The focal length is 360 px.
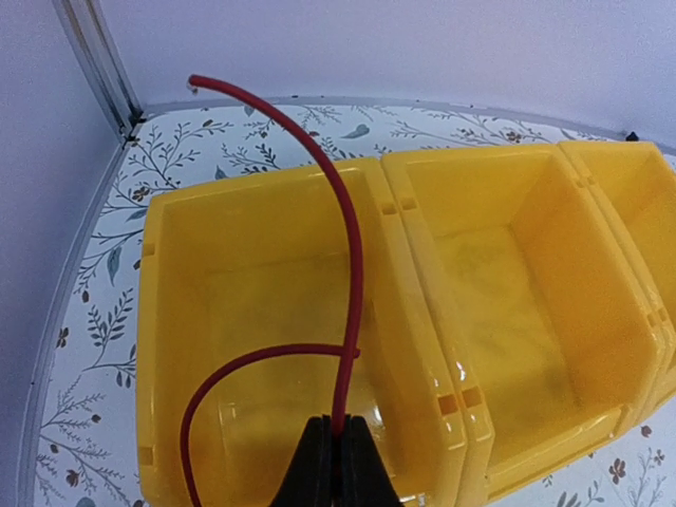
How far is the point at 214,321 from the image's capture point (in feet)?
0.687

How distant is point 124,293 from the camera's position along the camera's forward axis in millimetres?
223

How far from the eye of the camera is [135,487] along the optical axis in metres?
0.159

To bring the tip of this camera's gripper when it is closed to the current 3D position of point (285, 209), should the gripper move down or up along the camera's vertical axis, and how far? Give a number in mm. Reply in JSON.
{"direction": "up", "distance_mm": 72}

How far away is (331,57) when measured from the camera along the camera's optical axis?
12.39 inches

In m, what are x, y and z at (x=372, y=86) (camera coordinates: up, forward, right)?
(0.166, 0.342, 0.038)

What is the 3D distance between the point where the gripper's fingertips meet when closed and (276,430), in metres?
0.104

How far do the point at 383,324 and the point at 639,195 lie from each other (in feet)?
0.810

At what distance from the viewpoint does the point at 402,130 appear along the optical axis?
11.95 inches

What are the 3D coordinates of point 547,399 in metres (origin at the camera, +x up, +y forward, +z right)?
(-0.094, 0.183, 0.132)

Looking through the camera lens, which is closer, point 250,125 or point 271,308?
point 271,308

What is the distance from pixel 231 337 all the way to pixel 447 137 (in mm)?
242

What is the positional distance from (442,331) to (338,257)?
111mm

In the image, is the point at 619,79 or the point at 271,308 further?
the point at 619,79

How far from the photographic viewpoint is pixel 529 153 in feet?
0.605

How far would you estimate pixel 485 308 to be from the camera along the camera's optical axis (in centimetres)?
21.6

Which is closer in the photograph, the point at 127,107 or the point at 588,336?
the point at 588,336

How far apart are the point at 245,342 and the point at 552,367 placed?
0.194 meters

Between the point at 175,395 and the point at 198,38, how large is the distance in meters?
0.314

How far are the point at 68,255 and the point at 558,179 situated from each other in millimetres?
404

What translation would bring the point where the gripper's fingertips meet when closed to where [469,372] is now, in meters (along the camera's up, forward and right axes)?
(0.006, 0.029, 0.050)

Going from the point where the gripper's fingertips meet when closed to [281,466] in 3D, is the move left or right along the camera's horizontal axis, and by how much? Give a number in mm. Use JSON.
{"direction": "left", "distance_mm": 29}

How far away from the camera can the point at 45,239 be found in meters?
0.254

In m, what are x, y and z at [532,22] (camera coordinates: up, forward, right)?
(0.212, 0.257, 0.186)

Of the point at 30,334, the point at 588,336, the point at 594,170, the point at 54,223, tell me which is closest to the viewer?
the point at 588,336

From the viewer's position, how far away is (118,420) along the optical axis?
0.179 m

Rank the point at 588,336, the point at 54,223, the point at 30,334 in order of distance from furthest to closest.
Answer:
1. the point at 54,223
2. the point at 30,334
3. the point at 588,336
